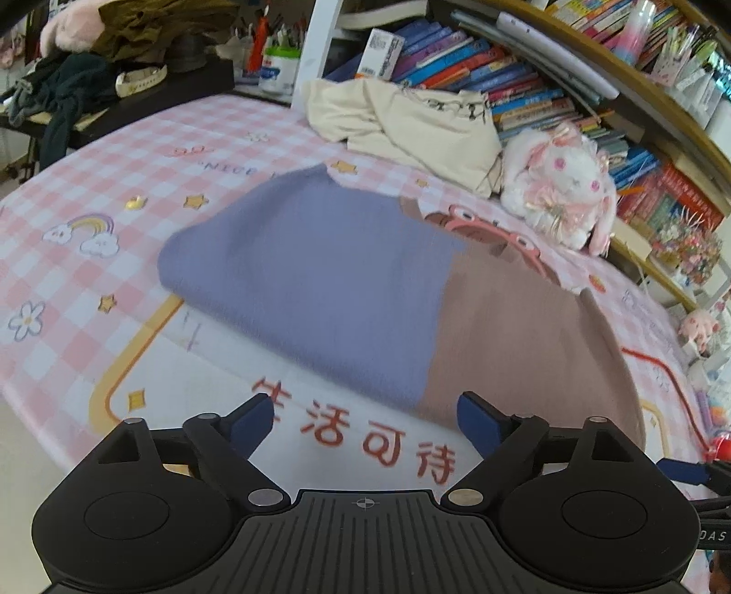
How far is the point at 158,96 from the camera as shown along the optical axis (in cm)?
39.8

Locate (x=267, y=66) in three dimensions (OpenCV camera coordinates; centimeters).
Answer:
(-19.5, -48.7, 52.1)

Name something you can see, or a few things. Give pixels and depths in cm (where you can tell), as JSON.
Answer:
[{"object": "shelves", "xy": [585, 55]}, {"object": "pink checked table mat", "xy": [92, 274], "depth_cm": 20.2}, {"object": "cream garment", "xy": [411, 124], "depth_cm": 46.5}]

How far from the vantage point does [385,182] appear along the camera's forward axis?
41.1 cm

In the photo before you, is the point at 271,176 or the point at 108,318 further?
the point at 271,176

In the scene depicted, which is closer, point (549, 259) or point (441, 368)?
point (441, 368)

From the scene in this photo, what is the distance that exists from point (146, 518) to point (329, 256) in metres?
0.233

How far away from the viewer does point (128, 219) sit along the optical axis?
0.249 metres

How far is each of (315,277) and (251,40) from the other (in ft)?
2.418

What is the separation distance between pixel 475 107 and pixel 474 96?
0.023 m

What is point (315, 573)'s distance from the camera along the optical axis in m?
0.041

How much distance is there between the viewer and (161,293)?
0.213 meters

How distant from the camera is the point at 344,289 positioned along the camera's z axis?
246 mm

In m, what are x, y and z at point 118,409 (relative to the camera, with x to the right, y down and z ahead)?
(-0.144, 0.055, 0.154)

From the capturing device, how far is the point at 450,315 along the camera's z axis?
257mm

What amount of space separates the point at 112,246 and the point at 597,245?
62.4 centimetres

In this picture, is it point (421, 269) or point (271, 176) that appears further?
point (271, 176)

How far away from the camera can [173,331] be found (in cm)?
19.9
